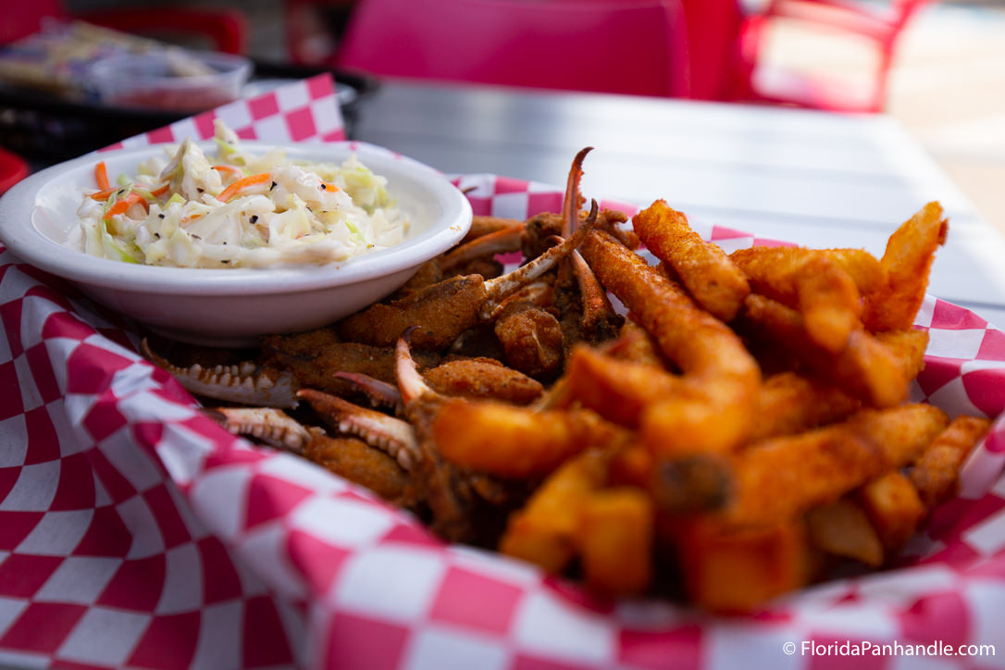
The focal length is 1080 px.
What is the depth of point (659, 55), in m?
0.632
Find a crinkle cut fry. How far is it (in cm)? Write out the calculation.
Position in the image: (688, 348)
Opposite edges: (598, 231), (733, 448)
Span in pixels = √((733 − 598)² + (448 − 231)²) = 256 px
Actual span ≈ 4.7 cm
Depth = focal length × actual span / span in pixels = 1080 × 4.7 / 256 = 19.8 cm
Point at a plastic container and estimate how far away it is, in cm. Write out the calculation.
Position in the image: (170, 80)
Opposite edges: (92, 81), (250, 73)
Span in pixels = √((250 − 92)² + (81 − 73)²) = 158 px
Actual span ≈ 6.8 cm
Depth = focal length × actual span / span in pixels = 1080 × 6.8 / 158 = 46.5 cm
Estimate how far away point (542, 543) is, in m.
0.186
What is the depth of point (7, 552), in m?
0.229
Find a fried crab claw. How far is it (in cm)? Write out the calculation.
Position in the image: (232, 382)
Opposite edges: (140, 352), (294, 394)
Span in pixels = √((294 − 140)² + (394 − 352)²) = 160 px
Actual span ≈ 3.6 cm
Depth = focal length × actual span / span in pixels = 1080 × 3.6 / 160 = 24.3 cm
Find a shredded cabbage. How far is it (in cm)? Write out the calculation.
Position in the image: (238, 211)
Opposite edges: (79, 211), (395, 208)
Span in pixels = √((395 − 79)² + (211 − 208)²) = 316 px
Actual span ≈ 7.9 cm
Depth = focal length × actual span / span in pixels = 1080 × 7.9 / 316 = 27.0 cm
